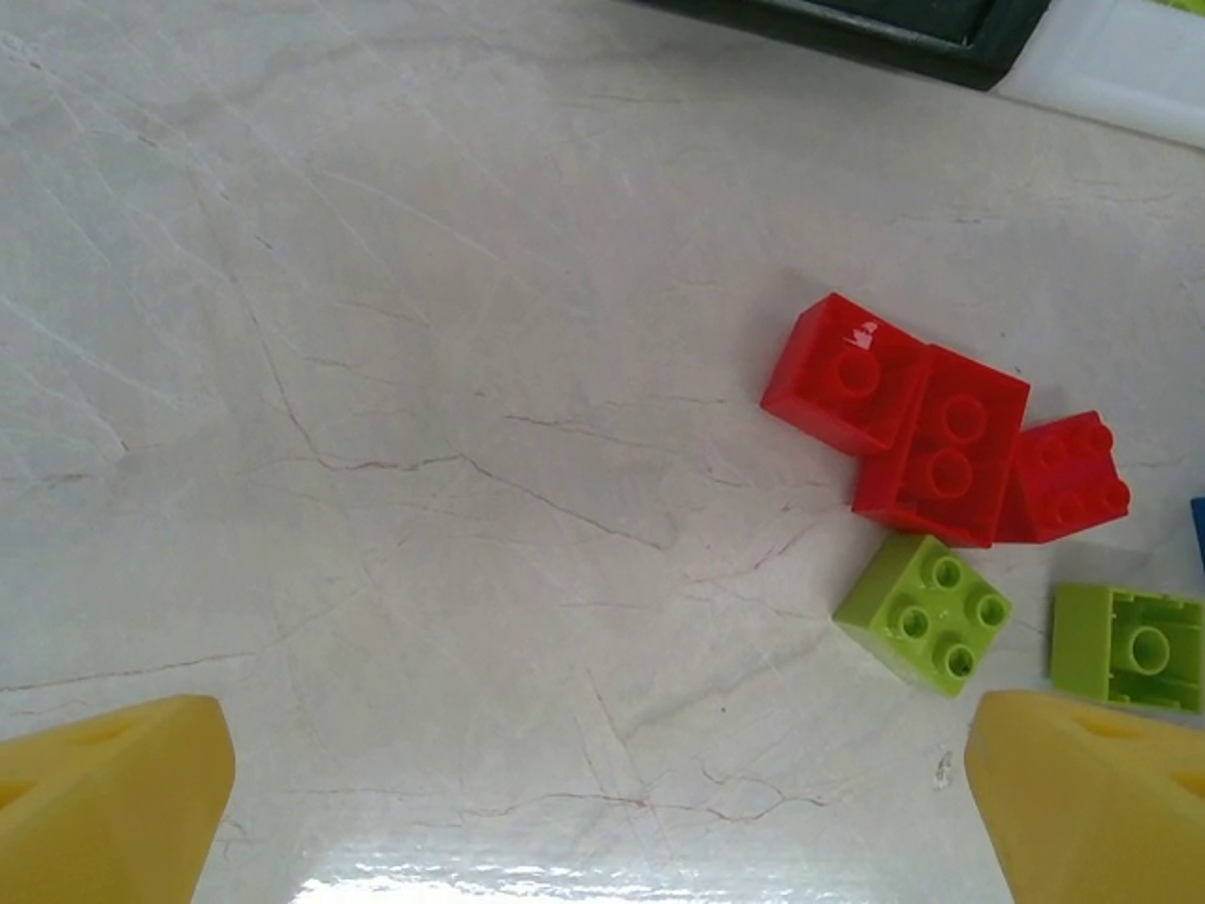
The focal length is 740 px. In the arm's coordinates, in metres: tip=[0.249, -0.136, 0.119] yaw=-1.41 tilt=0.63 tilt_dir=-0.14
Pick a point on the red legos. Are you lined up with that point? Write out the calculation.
Red legos: pixel (942, 443)
Going straight down, the gripper lands at: (511, 646)
Offset right in the image: about 0.114 m
Offset up in the image: about 0.052 m
Image right, in the arm's axes = (cos(yaw), sin(yaw)) = (cos(-1.41), sin(-1.41)) = (0.160, -0.987)
Image up, in the arm's axes = (-sin(yaw), cos(yaw)) = (0.987, 0.160)
Move = offset right * image right + offset up * image up = 0.114 * (0.160, -0.987) + 0.052 * (0.987, 0.160) = (0.070, -0.104) m
New position = tip + move = (0.249, -0.136) + (0.070, -0.104) = (0.319, -0.240) m
Distance to move = sqrt(0.070^2 + (-0.104)^2) = 0.125 m
Lined up (within 0.02 m)? 0.125 >= 0.02, so no
